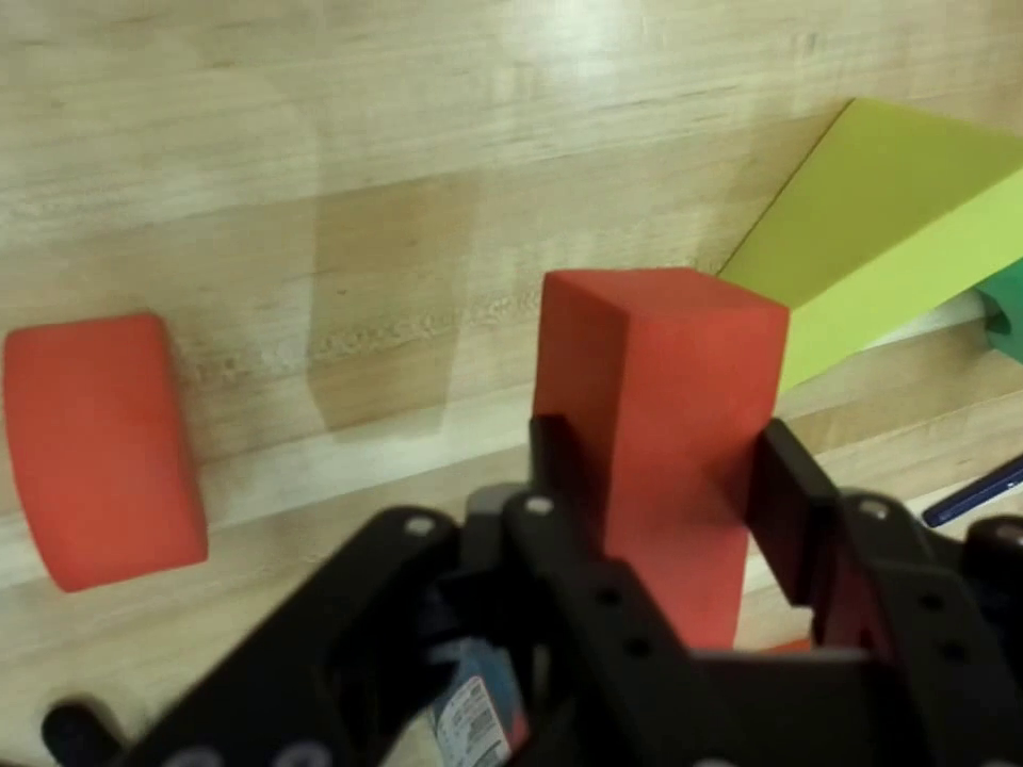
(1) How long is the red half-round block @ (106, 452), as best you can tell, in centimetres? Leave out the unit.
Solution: 7.2
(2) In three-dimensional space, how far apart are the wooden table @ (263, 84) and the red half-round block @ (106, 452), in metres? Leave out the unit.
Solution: 0.101
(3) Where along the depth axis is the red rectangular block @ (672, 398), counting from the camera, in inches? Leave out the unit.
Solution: 5.7
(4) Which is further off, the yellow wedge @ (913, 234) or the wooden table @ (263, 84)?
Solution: yellow wedge
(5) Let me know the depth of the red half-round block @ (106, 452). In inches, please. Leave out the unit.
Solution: 7.7
